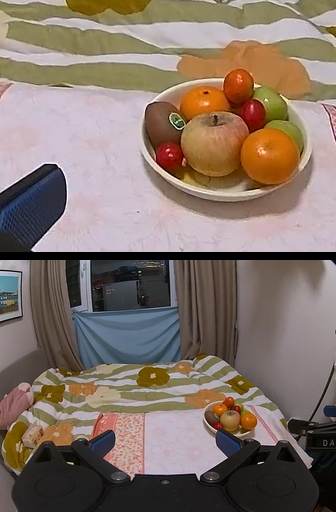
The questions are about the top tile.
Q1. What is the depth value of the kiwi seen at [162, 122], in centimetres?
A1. 50.4 centimetres

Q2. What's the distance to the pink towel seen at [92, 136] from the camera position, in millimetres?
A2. 539 millimetres

